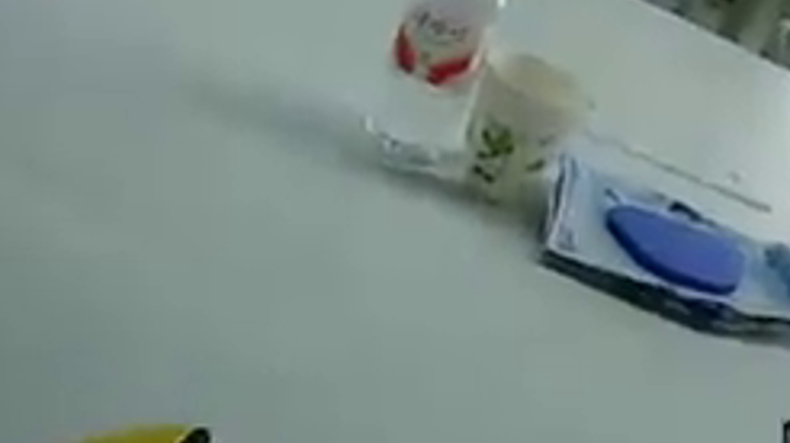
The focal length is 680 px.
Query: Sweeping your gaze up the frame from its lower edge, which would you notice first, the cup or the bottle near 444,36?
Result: The cup
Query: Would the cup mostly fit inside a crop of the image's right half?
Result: Yes
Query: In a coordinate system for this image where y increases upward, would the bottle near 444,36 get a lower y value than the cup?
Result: No
